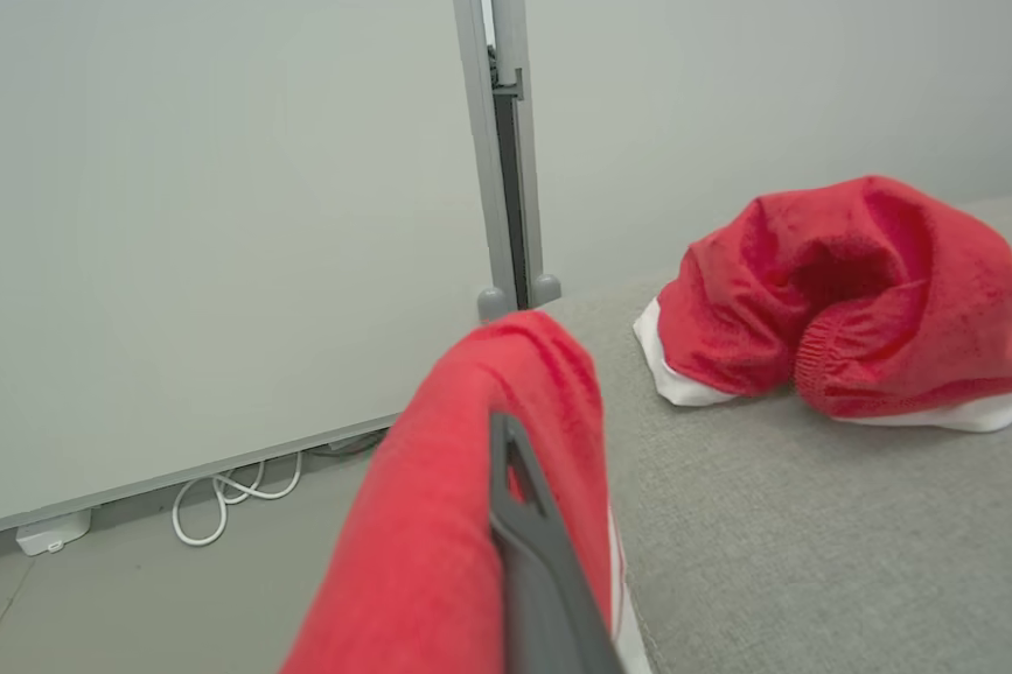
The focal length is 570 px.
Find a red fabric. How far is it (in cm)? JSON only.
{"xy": [849, 293], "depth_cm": 25.9}
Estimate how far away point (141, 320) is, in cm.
69.1
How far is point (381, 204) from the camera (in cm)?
69.0
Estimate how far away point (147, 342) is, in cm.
70.8
